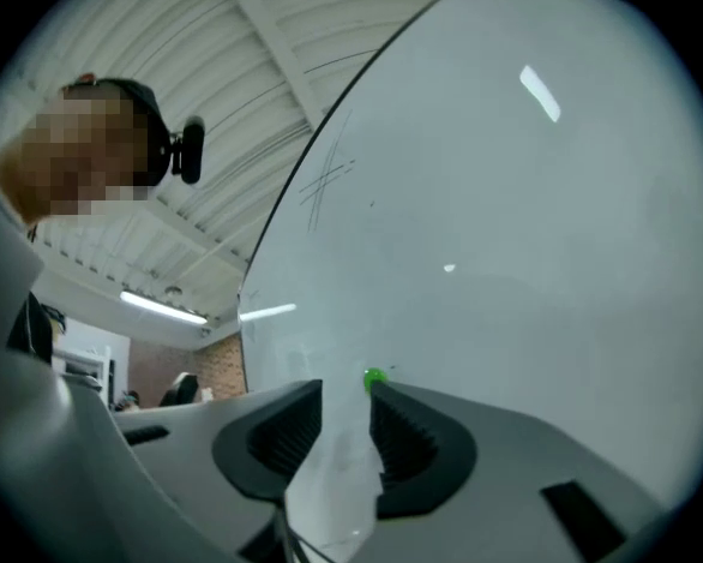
Where along the depth axis is the spot at (322, 324), counting from the camera?
A: 10 inches
B: 5 inches
Answer: A
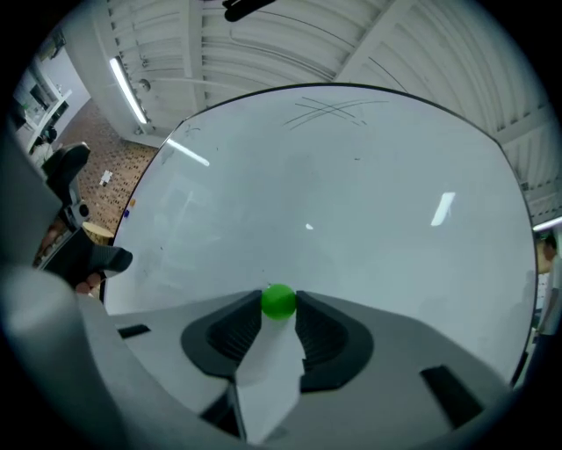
Where along the depth axis is the spot at (226, 262), counting from the camera?
A: 11 inches
B: 6 inches
Answer: B
